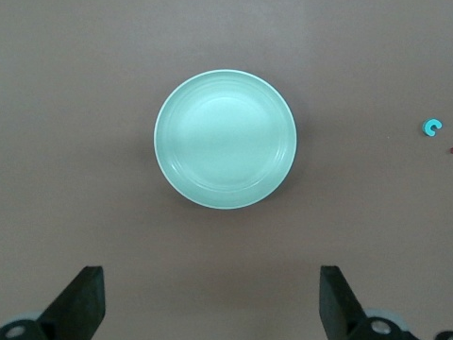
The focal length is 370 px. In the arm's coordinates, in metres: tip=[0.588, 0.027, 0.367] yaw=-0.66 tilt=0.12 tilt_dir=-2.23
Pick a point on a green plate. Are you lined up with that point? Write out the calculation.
Green plate: at (226, 130)
Where the gripper would land: (228, 125)
Gap right in the picture: about -0.004 m
Gap up in the picture: about -0.007 m
Picture right, in the arm's axes = (cos(yaw), sin(yaw)) = (cos(-0.66), sin(-0.66)) = (0.790, -0.613)
Picture up, in the arm's axes = (-sin(yaw), cos(yaw)) = (0.613, 0.790)
Move = gap right * picture right + gap up * picture up = -0.004 * (0.790, -0.613) + (-0.007) * (0.613, 0.790) = (-0.007, -0.003) m
Target = tip + move = (0.588, 0.027) + (-0.007, -0.003) = (0.581, 0.024) m
Length of the move = sqrt((-0.007)^2 + (-0.003)^2) = 0.008 m
Lined up (within 0.02 m)? 0.008 < 0.02, so yes
